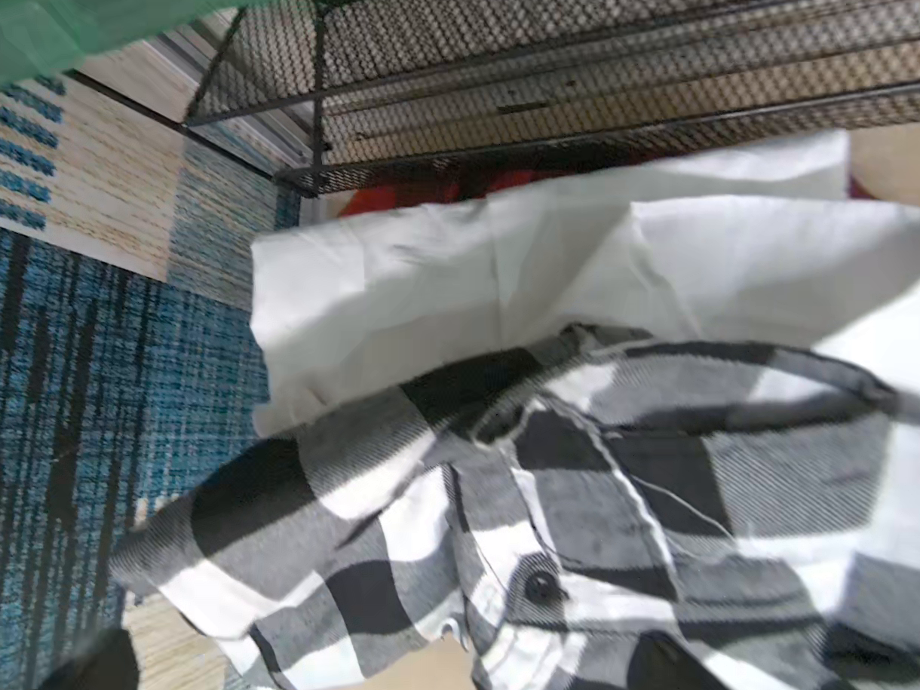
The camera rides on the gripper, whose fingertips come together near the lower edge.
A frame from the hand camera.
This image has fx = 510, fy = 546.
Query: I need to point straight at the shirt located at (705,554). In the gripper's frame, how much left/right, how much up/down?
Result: 10.1 cm right, then 3.6 cm down
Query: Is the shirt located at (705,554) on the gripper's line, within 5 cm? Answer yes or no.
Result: no
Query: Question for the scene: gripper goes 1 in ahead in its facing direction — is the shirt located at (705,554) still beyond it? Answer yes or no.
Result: yes
